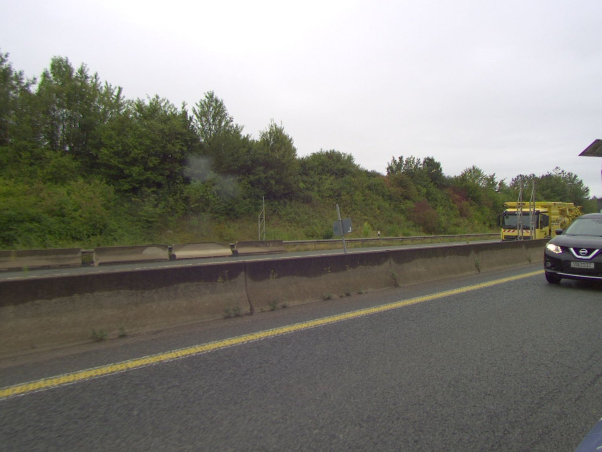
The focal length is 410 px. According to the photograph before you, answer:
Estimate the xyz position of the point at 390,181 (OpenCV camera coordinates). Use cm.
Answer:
(1221, -595, 5665)

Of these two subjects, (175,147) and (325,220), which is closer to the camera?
(175,147)

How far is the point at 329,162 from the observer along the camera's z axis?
168 feet

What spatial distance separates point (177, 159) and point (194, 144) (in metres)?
2.61

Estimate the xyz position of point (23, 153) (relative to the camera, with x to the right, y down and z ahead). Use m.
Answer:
(-20.34, -5.12, 29.24)

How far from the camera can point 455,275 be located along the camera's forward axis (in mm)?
10910

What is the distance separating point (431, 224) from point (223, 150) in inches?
1096

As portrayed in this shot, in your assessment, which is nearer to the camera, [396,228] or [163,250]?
[163,250]

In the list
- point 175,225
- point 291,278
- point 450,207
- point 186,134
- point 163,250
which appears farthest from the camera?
point 450,207

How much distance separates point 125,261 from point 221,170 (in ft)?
56.7

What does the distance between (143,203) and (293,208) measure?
615 inches

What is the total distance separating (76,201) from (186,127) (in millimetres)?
11402

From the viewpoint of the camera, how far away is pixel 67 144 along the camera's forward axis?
32.2 m

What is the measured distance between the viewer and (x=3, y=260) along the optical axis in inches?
718

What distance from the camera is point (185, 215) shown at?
33.2 meters

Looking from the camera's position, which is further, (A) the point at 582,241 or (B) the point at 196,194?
(B) the point at 196,194

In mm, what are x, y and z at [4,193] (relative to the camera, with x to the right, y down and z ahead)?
(-17957, -1880, 24162)

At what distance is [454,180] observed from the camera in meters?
70.0

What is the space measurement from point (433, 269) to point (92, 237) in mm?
22175

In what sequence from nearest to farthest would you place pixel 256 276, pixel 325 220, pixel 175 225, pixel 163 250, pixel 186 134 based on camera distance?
pixel 256 276 → pixel 163 250 → pixel 175 225 → pixel 186 134 → pixel 325 220

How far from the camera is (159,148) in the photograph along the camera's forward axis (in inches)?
1234

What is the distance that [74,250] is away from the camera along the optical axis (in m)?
20.3

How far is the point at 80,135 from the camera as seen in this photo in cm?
3105
